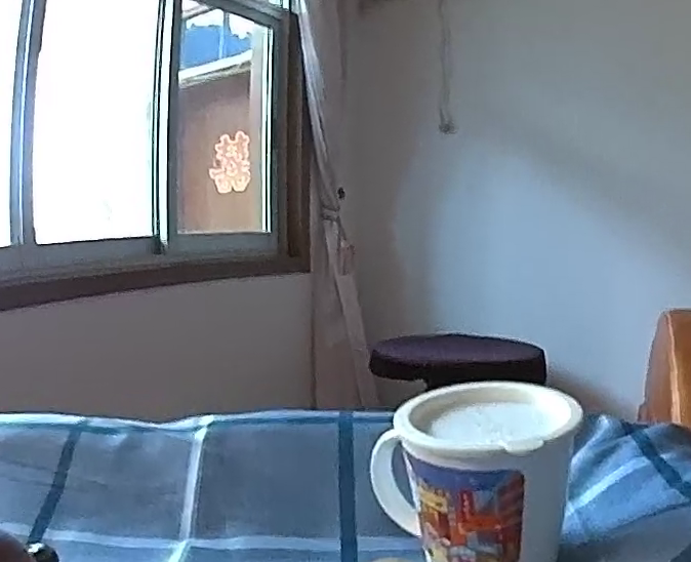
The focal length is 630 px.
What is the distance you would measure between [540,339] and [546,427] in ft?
7.338

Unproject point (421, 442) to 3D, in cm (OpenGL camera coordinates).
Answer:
(3.6, -7.6, -29.1)

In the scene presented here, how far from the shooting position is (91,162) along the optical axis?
5.859 ft

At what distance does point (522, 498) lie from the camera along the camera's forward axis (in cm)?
27.8

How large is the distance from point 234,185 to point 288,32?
684 millimetres

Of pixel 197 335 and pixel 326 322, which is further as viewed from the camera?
pixel 326 322

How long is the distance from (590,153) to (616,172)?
0.127 meters

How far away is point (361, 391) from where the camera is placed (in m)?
2.572

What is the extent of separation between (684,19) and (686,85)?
0.282m

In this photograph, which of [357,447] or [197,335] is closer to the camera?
[357,447]

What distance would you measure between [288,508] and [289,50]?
2360 millimetres

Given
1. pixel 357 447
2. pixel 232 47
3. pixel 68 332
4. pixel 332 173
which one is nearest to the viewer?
pixel 357 447

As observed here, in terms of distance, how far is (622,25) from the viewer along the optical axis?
7.136ft

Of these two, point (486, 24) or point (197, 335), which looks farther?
point (486, 24)

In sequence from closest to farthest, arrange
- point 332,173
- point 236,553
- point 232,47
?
point 236,553 < point 232,47 < point 332,173

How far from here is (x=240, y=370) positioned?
220.6 cm

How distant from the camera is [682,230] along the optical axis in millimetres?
2114

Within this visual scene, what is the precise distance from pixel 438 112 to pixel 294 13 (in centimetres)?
72.7

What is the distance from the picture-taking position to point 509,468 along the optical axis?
0.274 m

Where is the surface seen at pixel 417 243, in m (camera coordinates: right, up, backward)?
(0.303, 0.164, -2.680)

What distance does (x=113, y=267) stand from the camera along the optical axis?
1743mm

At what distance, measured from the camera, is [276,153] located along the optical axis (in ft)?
8.115

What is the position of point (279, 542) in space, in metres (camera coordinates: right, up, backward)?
(-0.042, -0.156, -0.355)
